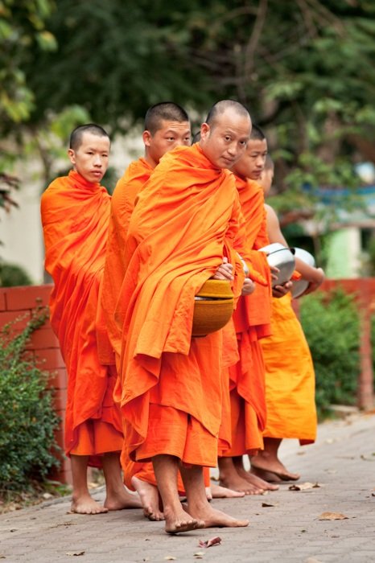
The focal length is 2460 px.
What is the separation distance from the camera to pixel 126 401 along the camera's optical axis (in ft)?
37.2

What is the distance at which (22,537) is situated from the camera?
40.0 ft

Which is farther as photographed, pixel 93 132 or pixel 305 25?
pixel 305 25

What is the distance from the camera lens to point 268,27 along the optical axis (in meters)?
32.1

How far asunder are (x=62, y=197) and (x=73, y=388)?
1.23 metres

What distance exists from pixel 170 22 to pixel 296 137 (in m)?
5.01

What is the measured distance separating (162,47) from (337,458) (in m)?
14.2

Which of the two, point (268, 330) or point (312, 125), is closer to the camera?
point (268, 330)

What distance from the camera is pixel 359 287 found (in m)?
24.3

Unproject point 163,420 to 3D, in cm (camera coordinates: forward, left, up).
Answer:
(1145, 11, -65)

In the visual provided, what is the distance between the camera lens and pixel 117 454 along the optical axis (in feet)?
45.0

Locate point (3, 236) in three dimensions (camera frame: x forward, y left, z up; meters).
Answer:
(52.94, 3.96, 0.96)

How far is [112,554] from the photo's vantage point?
10773 millimetres

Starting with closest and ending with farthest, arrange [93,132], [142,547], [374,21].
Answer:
[142,547] < [93,132] < [374,21]

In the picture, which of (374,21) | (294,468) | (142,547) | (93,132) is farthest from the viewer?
(374,21)

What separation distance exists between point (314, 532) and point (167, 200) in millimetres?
1725

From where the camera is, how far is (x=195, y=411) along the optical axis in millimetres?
11461

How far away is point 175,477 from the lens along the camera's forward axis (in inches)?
458

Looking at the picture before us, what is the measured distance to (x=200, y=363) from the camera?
11.8 meters

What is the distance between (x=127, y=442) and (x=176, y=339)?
760 mm

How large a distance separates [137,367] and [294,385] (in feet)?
14.1

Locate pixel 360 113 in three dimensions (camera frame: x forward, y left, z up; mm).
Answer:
(29000, -2046, 1979)

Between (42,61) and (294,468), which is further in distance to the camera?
(42,61)
